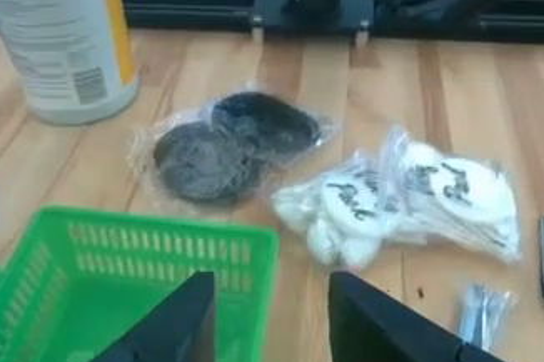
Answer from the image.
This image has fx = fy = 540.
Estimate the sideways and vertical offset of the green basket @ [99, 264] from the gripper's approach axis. left 9.8 cm and down 10.8 cm
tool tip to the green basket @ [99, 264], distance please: 26.7 cm
